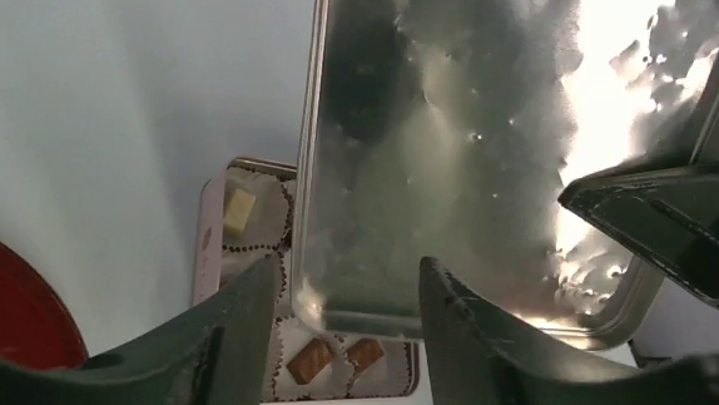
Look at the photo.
Which side of the frame must the red plate at [5, 311] be shifted toward so it is in line with the gripper? right
To get to the red plate at [5, 311], what vertical direction in the photo does the silver tin at [490, 70] need to move in? down
quick one: does the silver tin at [490, 70] move right or left to get to the red plate at [5, 311]? left
If someone dragged the silver tin at [490, 70] to the red plate at [5, 311], would that drag bring the object closer to the camera or farther from it? farther
